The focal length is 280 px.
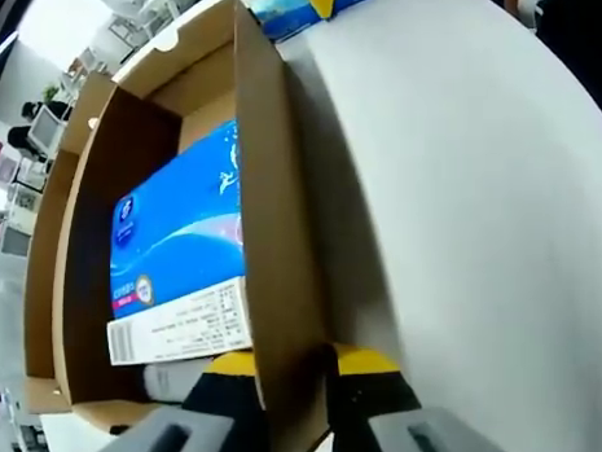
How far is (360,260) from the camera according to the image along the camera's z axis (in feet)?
0.52

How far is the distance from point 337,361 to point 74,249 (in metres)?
0.19

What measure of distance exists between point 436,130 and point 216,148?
0.467 ft

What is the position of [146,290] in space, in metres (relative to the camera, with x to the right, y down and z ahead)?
(-0.088, 0.037, 0.137)

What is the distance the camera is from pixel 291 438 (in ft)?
0.25

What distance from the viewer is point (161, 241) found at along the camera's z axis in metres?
0.14

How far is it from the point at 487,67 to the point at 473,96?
4.2cm

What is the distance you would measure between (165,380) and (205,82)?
26.7cm

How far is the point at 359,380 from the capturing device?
8.1cm

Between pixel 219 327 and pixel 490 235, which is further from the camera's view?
pixel 490 235

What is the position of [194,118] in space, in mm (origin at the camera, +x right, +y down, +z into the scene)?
(-116, -119, 269)

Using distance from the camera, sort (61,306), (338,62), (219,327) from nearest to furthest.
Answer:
(219,327), (61,306), (338,62)

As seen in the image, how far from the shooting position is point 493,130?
145 mm

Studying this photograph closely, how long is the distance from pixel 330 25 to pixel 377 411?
32.0 centimetres

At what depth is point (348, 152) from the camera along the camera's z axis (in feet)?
0.60

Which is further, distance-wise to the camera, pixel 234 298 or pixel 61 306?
pixel 61 306

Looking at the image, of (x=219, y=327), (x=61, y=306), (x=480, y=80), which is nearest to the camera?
(x=219, y=327)

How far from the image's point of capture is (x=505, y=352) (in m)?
0.11

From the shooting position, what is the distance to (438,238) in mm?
143

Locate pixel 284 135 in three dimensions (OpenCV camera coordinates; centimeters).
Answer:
(-1.0, -5.6, 16.4)

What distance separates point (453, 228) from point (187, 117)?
28.7cm

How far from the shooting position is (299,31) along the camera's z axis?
9.87 inches

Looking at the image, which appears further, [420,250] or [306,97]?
[306,97]
